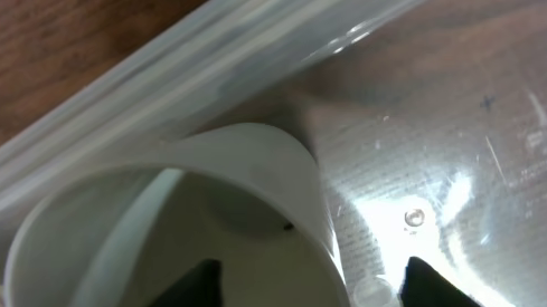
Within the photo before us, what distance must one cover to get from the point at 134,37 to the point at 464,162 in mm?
146

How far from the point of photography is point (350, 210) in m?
0.16

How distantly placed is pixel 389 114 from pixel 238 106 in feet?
0.20

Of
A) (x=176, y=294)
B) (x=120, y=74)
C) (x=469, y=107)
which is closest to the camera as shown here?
(x=176, y=294)

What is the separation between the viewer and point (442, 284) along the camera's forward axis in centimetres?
7.3

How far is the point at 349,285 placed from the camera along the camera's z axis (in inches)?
6.66

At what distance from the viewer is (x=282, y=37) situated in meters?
0.14

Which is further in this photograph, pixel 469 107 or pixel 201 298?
pixel 469 107

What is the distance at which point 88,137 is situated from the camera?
0.17 meters

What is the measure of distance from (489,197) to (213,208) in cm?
11.8

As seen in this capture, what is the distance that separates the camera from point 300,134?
15.2cm

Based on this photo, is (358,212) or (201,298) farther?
(358,212)

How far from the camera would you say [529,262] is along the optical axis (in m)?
0.15

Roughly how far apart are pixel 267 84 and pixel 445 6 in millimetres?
74

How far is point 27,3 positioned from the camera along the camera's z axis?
0.16 metres

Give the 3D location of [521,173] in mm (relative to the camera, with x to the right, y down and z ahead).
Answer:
(103, 8, 142)

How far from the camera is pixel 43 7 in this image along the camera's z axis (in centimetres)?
15.6

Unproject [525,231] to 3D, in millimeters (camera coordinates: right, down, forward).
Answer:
(110, 34, 149)

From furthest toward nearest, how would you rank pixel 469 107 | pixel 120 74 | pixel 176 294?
pixel 120 74 > pixel 469 107 > pixel 176 294

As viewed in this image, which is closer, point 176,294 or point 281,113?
point 176,294

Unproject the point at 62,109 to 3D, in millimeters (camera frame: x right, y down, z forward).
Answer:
(-93, -19, 168)

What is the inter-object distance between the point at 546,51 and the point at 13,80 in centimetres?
22.1

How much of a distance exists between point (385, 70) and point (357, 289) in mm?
101
